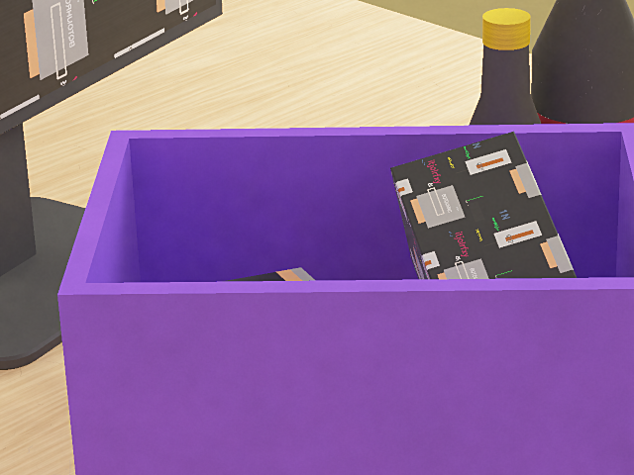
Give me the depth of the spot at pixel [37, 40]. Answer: From where the picture was taken, the spot at pixel [37, 40] is about 4.6 feet away.
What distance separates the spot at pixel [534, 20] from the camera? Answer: The spot at pixel [534, 20] sits 14.2 feet from the camera.
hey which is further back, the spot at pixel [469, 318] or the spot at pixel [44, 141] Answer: Ranking the spot at pixel [469, 318] and the spot at pixel [44, 141] by depth, the farther comes out as the spot at pixel [44, 141].
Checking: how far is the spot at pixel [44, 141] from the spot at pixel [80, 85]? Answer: From the spot at pixel [44, 141] to the spot at pixel [80, 85] it is 0.8 feet.
